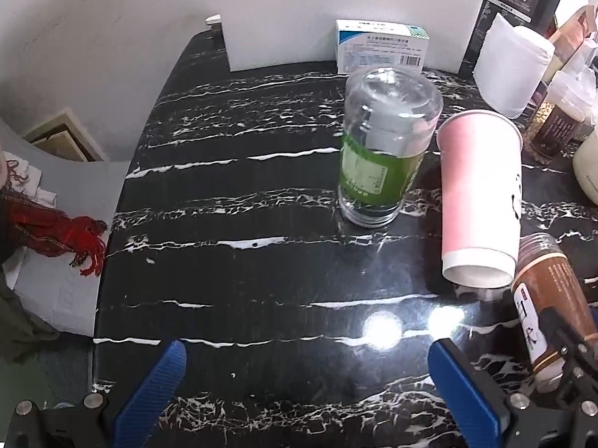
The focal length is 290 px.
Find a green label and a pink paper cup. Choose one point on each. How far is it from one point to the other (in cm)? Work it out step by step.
Green label: at (373, 177), depth ~ 18.3 cm
Pink paper cup: at (480, 145), depth ~ 18.9 cm
Gap across the image ~ 9.9 cm
Depth gap = 18.9 - 18.3 = 0.6 cm
Total distance = sqrt(gap across the image**2 + depth gap**2) = sqrt(9.9**2 + 0.6**2) = 9.9 cm
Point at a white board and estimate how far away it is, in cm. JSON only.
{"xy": [280, 2], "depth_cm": 26.7}
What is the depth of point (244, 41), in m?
0.316
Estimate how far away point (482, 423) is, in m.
0.063
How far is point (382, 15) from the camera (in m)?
0.281
